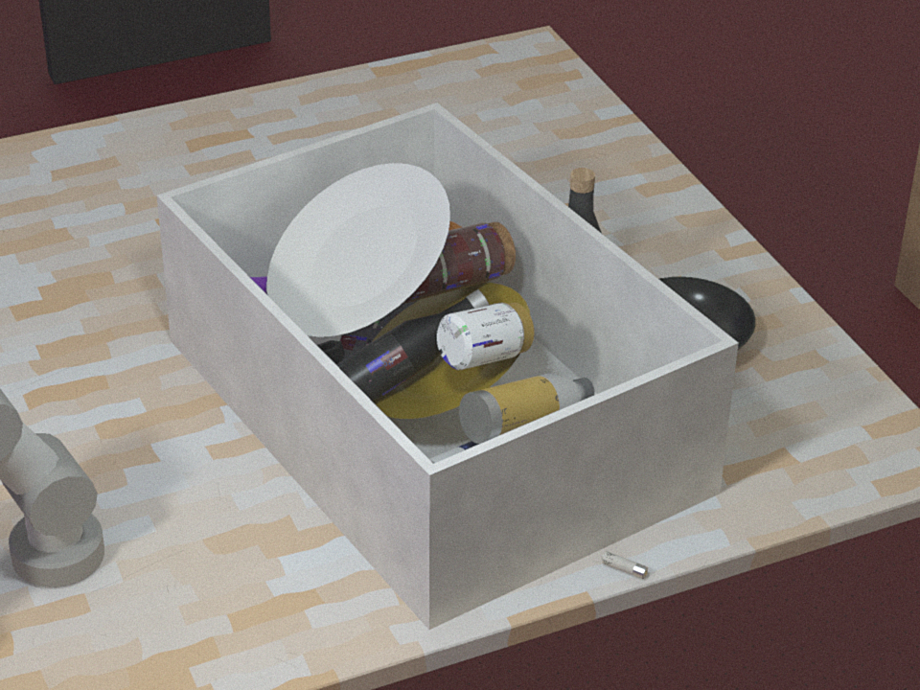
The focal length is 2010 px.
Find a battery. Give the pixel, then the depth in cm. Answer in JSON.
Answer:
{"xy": [625, 564], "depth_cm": 221.3}

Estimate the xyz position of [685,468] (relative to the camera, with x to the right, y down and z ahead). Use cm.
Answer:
(25.3, 13.8, 225.9)

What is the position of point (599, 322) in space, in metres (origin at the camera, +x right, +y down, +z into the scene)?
(0.166, -0.027, 2.401)

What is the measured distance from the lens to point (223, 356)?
2398 mm

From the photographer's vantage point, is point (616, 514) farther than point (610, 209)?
No

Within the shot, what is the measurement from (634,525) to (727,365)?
0.700 ft

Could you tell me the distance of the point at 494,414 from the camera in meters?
2.23

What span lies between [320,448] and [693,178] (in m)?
0.86

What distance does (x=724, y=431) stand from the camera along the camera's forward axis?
2265 millimetres

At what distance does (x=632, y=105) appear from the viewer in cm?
423.5

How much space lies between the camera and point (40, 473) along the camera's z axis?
2112 millimetres

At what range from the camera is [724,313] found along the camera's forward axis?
101.30 inches

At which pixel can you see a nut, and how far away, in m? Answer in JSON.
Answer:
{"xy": [333, 350], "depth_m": 2.459}

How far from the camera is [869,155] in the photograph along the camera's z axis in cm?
409.1

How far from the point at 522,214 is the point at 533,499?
46.9 centimetres

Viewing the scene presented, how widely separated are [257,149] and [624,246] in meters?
0.56

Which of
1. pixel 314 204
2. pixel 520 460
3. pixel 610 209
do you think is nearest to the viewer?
pixel 520 460

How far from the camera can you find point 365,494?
7.120 ft

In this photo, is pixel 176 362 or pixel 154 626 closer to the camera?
pixel 154 626
